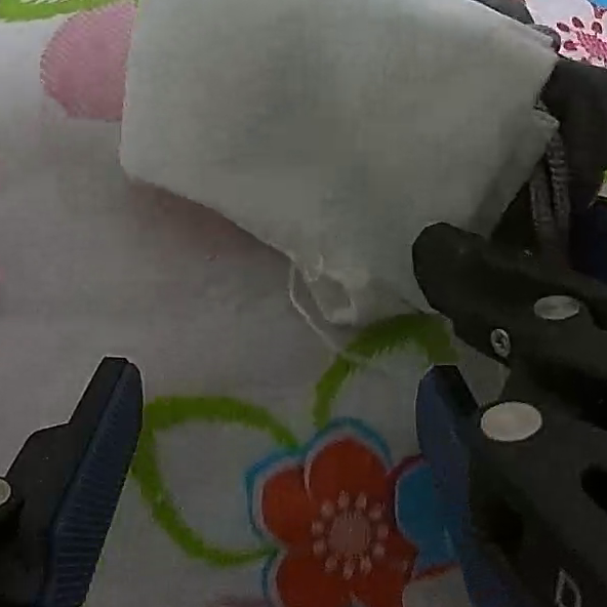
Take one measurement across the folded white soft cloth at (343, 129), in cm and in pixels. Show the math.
Actual size ≈ 8.6 cm
Edge pixels: (136, 15), (500, 216)
Apparent size = sqrt((500 - 136)^2 + (216 - 15)^2) = 416 px
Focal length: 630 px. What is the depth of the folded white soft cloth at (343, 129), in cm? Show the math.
Depth = focal length * actual size / apparent size = 630 * 8.6 / 416 = 13.0 cm
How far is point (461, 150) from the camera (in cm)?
12.0
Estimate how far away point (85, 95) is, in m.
0.176
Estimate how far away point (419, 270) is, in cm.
12.2
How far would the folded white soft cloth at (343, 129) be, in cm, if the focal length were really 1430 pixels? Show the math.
Depth = focal length * actual size / apparent size = 1430 * 8.6 / 416 = 29.6 cm
